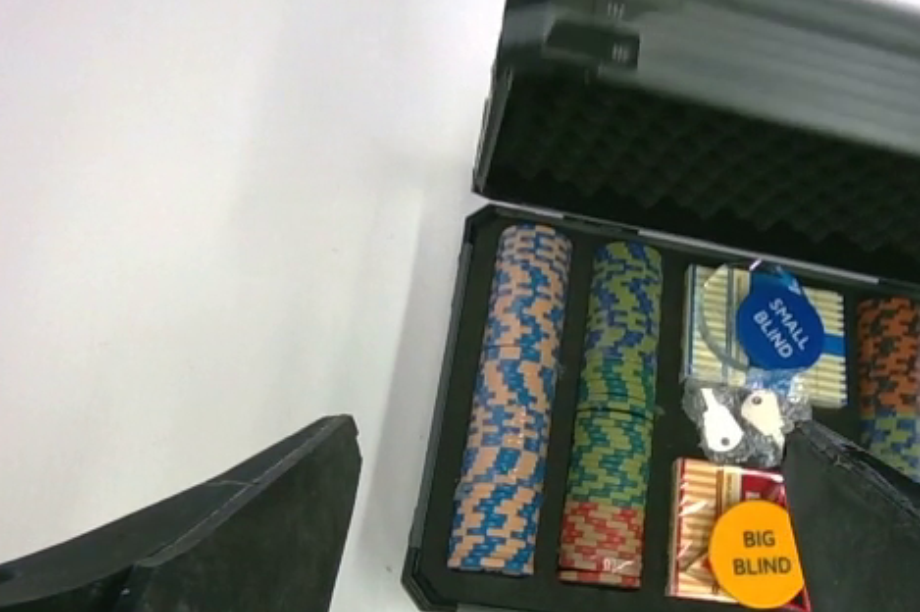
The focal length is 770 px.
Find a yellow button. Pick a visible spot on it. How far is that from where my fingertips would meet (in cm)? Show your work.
Where the fingertips would meet: pixel (566, 441), depth ~ 14.9 cm
Yellow button: pixel (754, 558), depth ~ 35.1 cm
Ahead = object depth - fingertip depth = 35.1 - 14.9 = 20.2 cm
Right of the fingertips ~ 8.8 cm
Down from the fingertips ~ 8.0 cm
Total distance = sqrt(ahead**2 + right**2 + down**2) = sqrt(20.2**2 + 8.8**2 + 8.0**2) = 23.4 cm
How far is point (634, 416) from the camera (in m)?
0.371
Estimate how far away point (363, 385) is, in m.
0.419
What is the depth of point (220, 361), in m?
0.409
